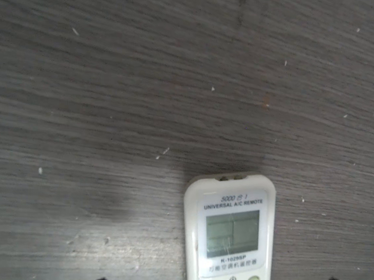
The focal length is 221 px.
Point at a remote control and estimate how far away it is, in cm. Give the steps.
Position in the image: (229, 275)
Endpoints: (187, 274), (270, 274)
Apparent size = 270 - 187 = 83 px
Actual size ≈ 5.0 cm
Depth = focal length × actual size / apparent size = 221 × 5.0 / 83 = 13.3 cm
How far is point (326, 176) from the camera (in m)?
0.15
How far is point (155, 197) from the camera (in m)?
0.13
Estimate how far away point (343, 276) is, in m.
0.18
